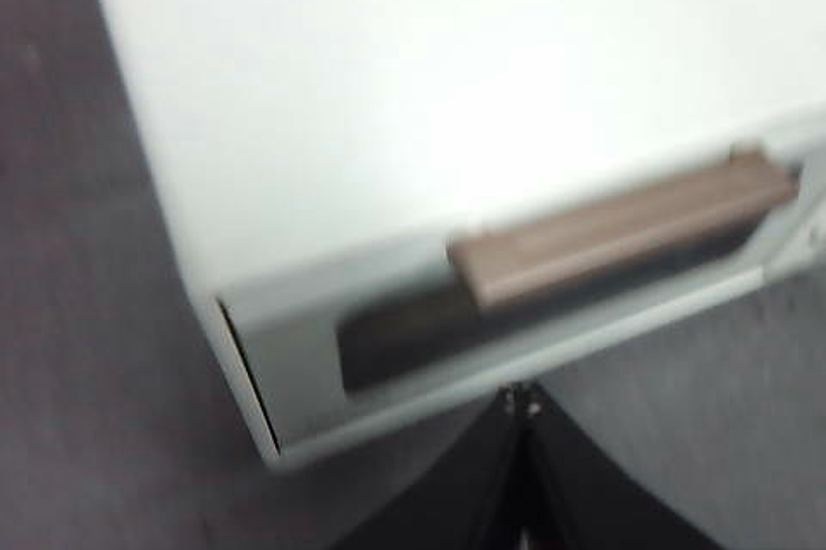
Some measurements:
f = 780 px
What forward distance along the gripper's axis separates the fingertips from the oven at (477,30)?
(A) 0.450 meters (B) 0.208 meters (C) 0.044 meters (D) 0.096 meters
B
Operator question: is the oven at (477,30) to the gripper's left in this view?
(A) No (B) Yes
B
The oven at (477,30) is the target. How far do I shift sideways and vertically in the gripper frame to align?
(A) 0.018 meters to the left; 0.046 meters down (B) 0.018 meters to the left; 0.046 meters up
B
